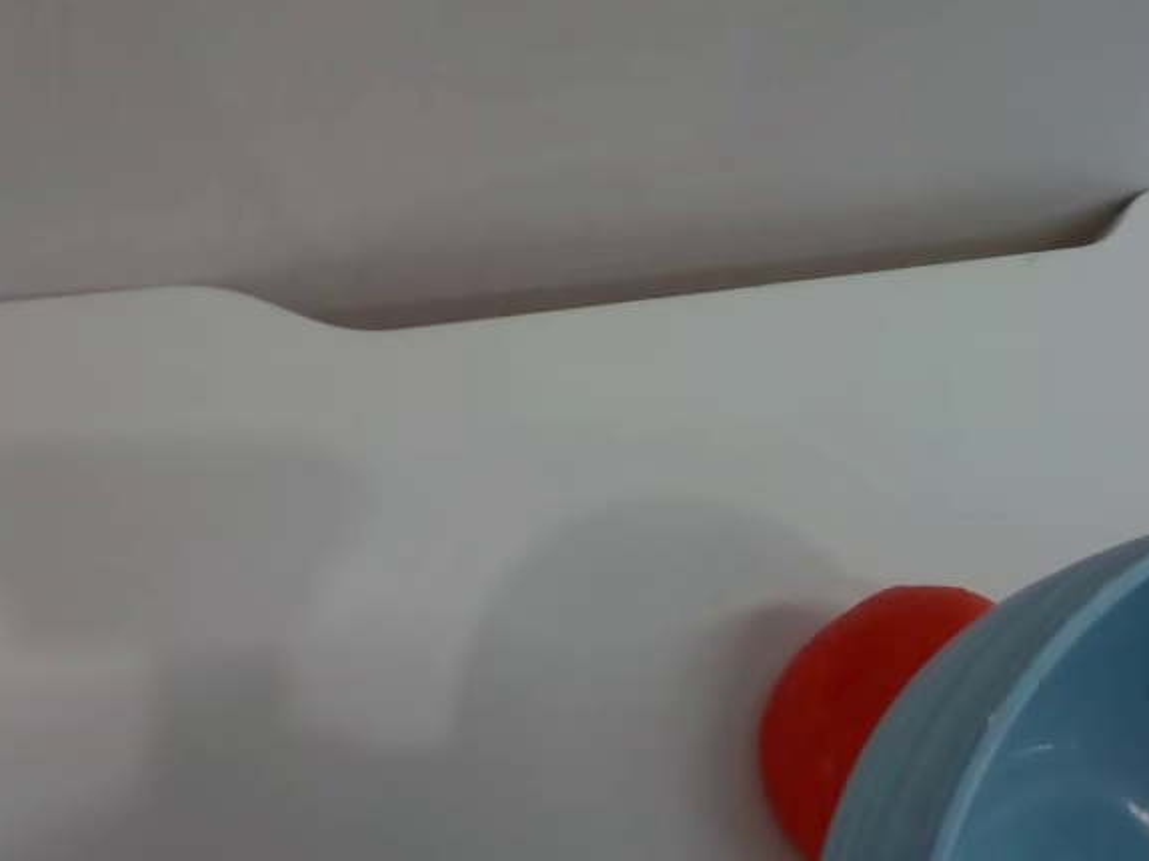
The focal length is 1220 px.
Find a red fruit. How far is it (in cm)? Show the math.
Pixel: (843, 679)
Opposite edges: (773, 806), (922, 588)
Size in the image = sqrt((922 - 773)^2 + (806 - 588)^2) = 264 px
Real size: about 7.1 cm
Distance = focal length * real size / size in the image = 1220 * 7.1 / 264 = 32.8 cm
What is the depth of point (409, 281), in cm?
41.0
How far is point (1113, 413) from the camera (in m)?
0.447
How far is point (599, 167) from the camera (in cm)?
38.6
